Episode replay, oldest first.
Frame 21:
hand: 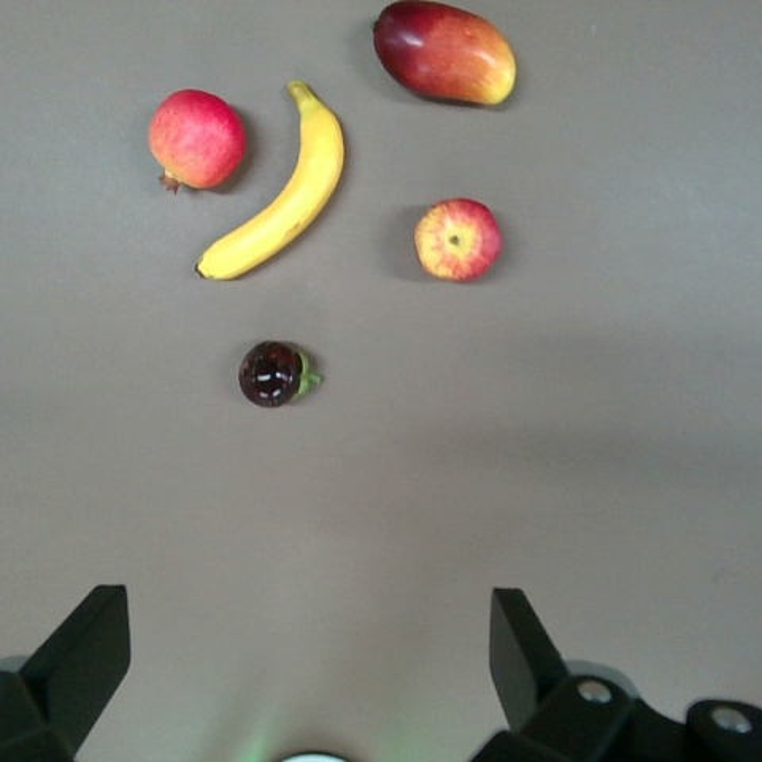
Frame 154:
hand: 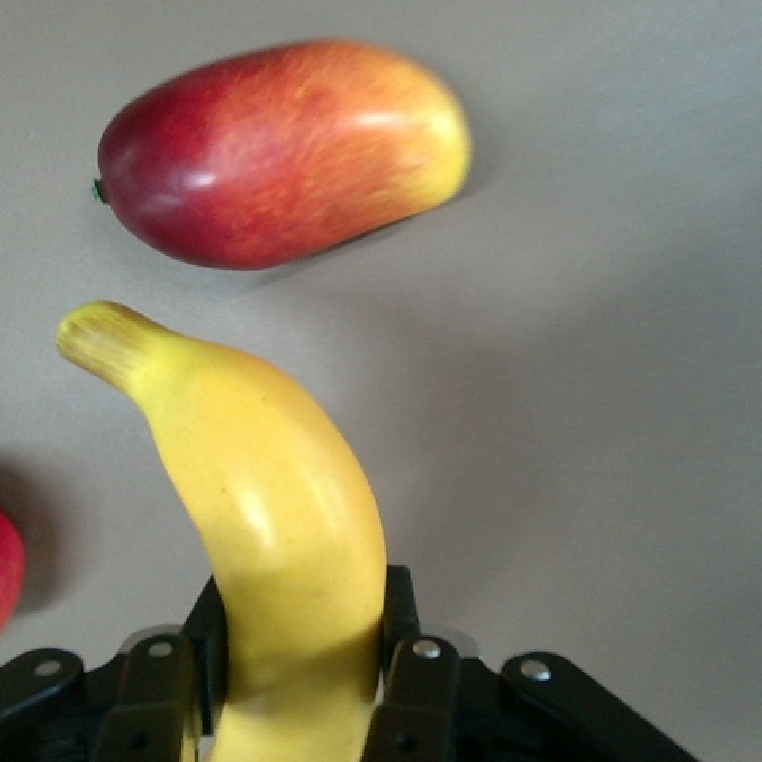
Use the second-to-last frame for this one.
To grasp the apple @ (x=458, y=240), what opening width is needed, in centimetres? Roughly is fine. 7cm
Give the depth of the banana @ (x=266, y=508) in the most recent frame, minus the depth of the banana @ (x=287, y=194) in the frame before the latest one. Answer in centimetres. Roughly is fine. -41cm
